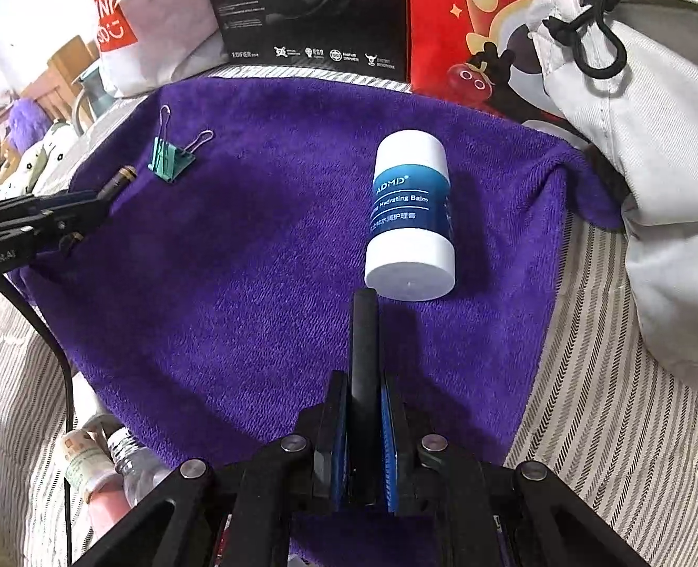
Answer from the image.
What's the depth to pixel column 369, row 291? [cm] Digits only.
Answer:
12.8
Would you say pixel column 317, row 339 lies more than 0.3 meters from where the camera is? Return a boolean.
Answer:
false
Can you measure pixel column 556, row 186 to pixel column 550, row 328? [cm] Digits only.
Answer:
6.8
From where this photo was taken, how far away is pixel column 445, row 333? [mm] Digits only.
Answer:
132
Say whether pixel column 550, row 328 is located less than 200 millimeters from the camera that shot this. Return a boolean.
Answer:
true
